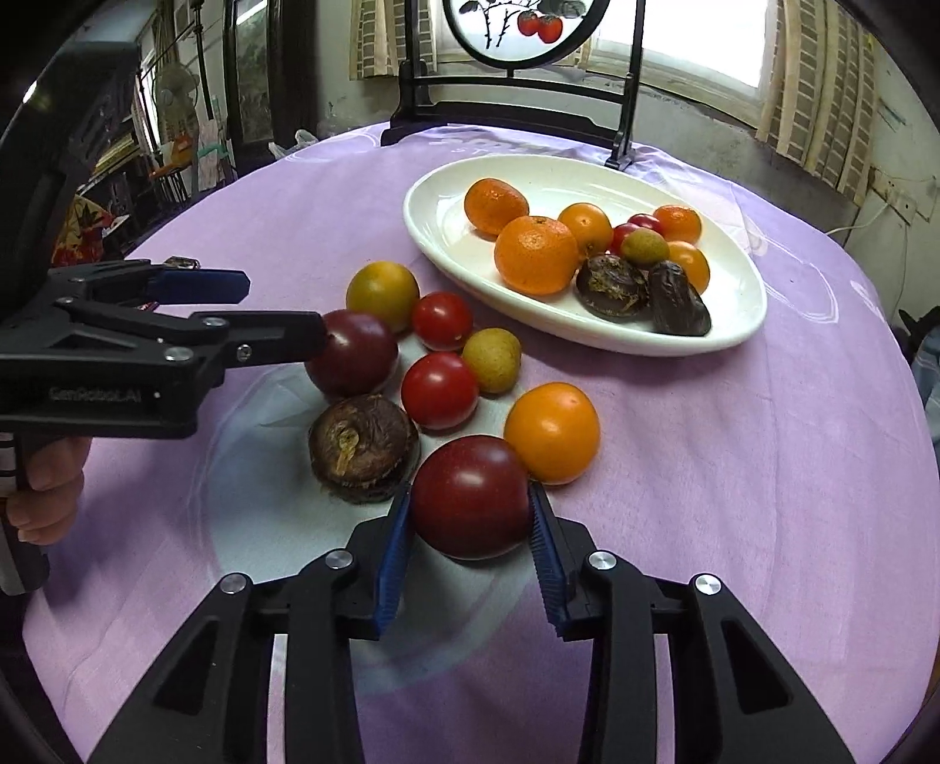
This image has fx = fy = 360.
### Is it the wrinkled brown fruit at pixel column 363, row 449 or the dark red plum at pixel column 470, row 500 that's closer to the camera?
Closer: the dark red plum

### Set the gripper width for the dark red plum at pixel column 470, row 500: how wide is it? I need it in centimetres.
It measures about 3.4 cm.

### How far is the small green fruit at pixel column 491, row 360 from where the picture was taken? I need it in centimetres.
It's roughly 14.5 cm from the lens.

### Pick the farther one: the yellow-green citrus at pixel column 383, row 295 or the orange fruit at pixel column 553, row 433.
The yellow-green citrus lies farther out.

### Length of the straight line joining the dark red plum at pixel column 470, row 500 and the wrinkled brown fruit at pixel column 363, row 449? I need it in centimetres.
Around 4.5 cm, point to point.

